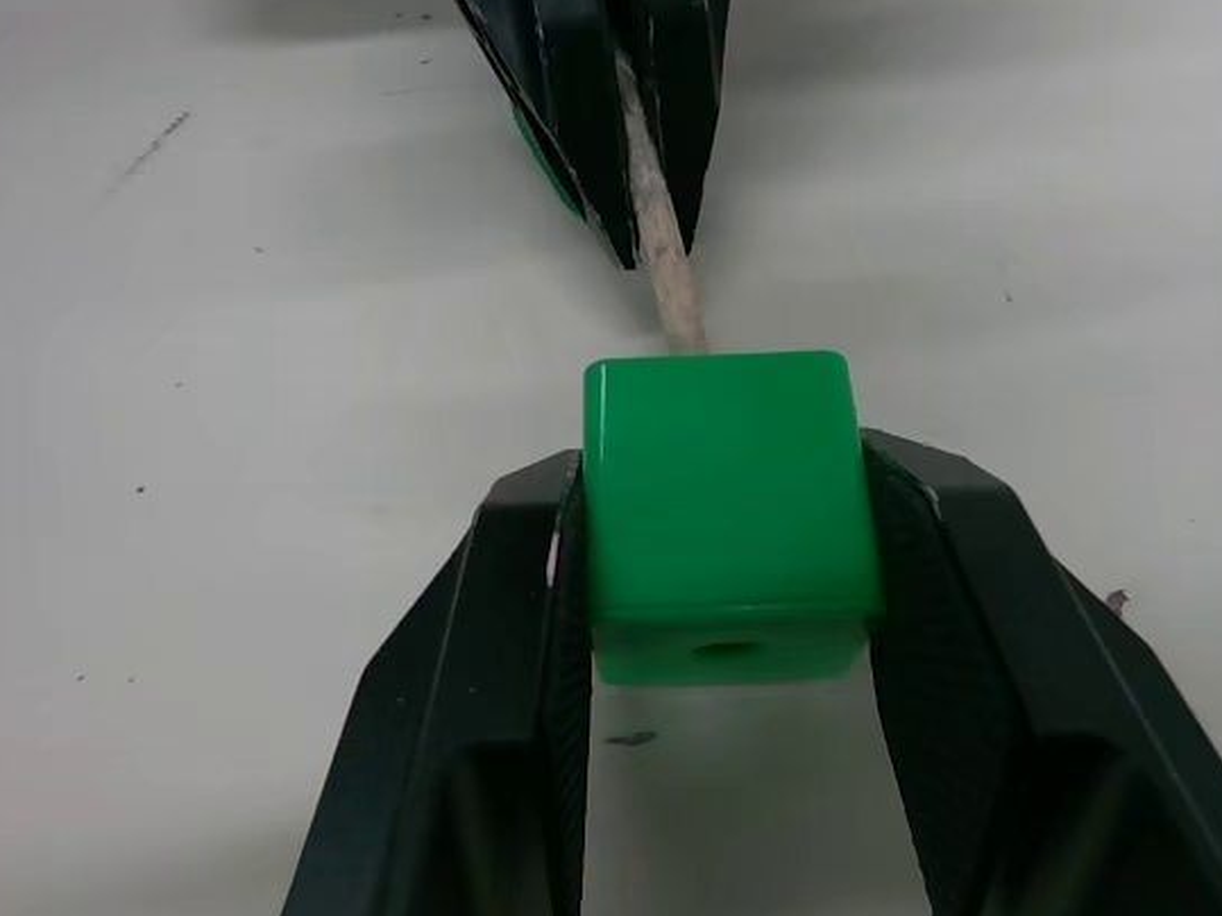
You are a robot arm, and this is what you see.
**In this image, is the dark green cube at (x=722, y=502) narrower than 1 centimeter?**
no

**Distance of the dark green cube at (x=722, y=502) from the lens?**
8.1 centimeters from the camera.

